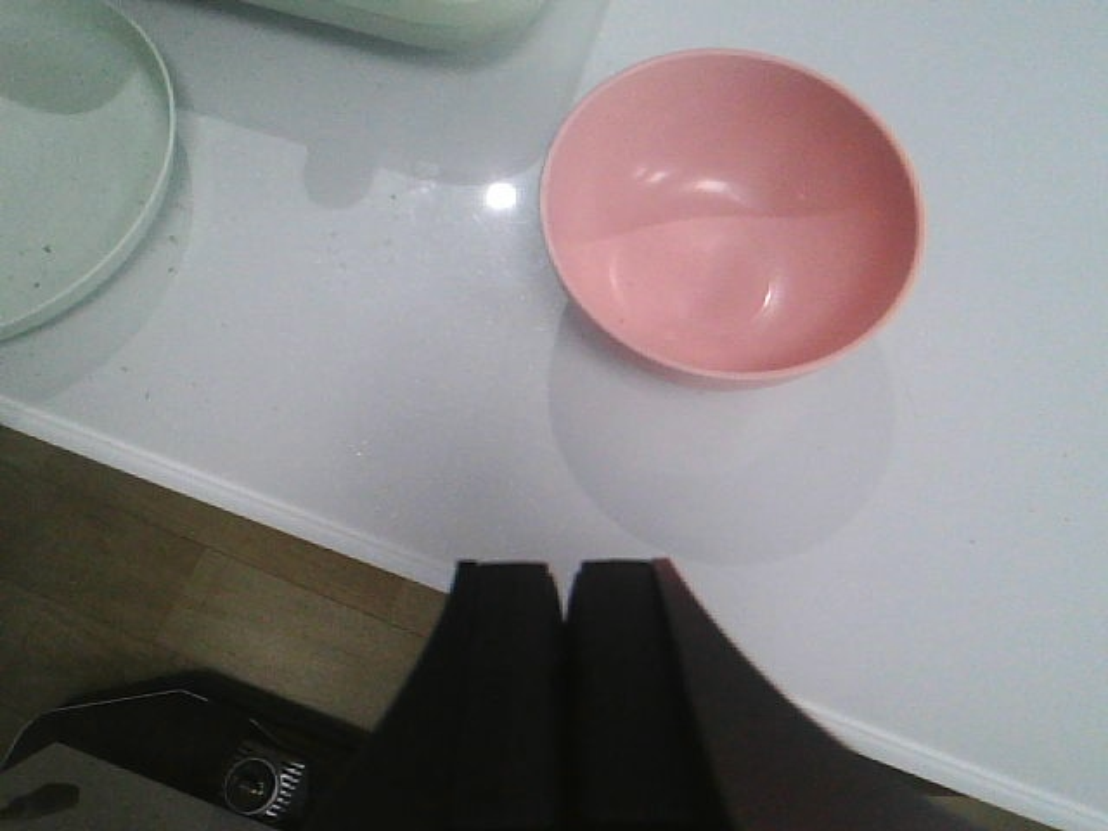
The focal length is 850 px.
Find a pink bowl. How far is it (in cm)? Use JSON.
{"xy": [733, 212], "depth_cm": 34.9}
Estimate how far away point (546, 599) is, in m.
0.099
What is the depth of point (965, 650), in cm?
30.5
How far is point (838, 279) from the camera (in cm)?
32.2
